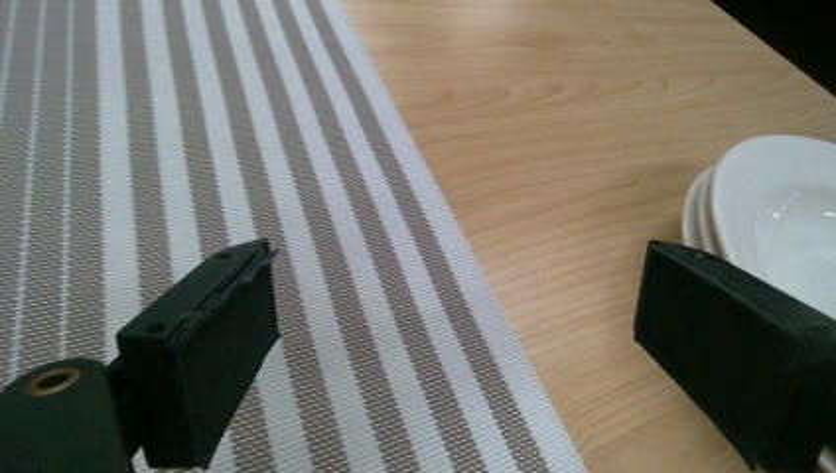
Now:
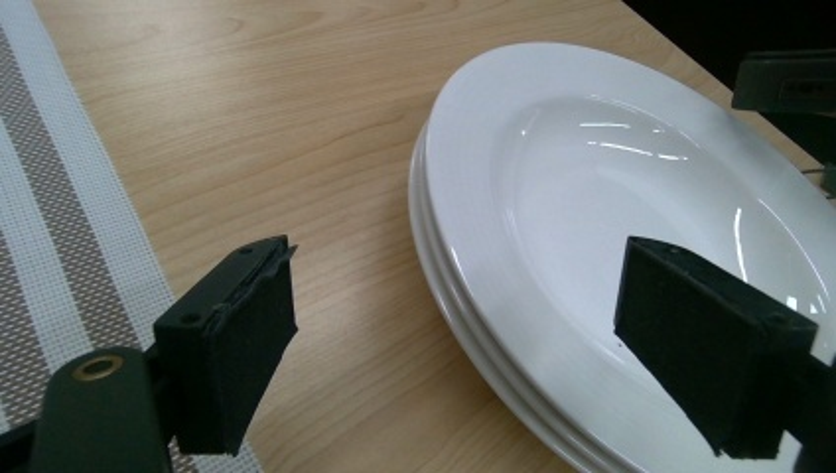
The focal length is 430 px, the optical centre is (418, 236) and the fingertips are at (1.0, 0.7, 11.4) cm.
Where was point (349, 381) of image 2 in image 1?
[617, 396]
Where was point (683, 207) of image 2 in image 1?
out of view
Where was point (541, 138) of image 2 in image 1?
[789, 222]
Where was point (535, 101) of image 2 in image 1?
[785, 185]
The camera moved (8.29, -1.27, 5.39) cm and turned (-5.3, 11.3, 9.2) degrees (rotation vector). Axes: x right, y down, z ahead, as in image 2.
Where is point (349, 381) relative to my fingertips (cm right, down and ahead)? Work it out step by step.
In image 1: (617, 396)
Lens distortion: small
With the camera's turn undone = (617, 396) rotated by (5.3, -11.3, -9.2) degrees = (535, 319)
Shift in x = 535 − 349 = 186 px
Pixels from centre = 535 − 418 = 117 px
Depth = (focal length × move right − pixels from centre × move ahead) ÷ shift = (430 × 8.29 − 117 × 5.39) ÷ 186 = (3564.7 − 630.63) ÷ 186 = 2934.07 ÷ 186 = 15.8 cm
Right of the camera = (x − centre x) × depth ÷ focal length = (349 − 418) × 15.8 ÷ 430 = -2.5 cm
Down from the camera = (y − centre y) × depth ÷ focal length = (381 − 236) × 15.8 ÷ 430 = 5.3 cm
From the fingertips = (right, down, depth) − fingertips = (-2.5, 5.3, 15.8) − (1.0, 0.7, 11.4) = (-3.5, 4.6, 4.4) cm
Would the fingertips close on that exact spot? no
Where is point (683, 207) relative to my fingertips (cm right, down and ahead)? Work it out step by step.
In image 1: out of view, so can't triangulate
Depth ≈ 21.9 cm
Right of the camera = (x − centre x) × depth ÷ focal length = (683 − 418) × 21.9 ÷ 430 = 13.5 cm
Down from the camera = (y − centre y) × depth ÷ focal length = (207 − 236) × 21.9 ÷ 430 = -1.5 cm
From the fingertips = (right, down, depth) − fingertips = (13.5, -1.5, 21.9) − (1.0, 0.7, 11.4) = (12.5, -2.2, 10.5) cm
Would the fingertips close on that exact spot? no
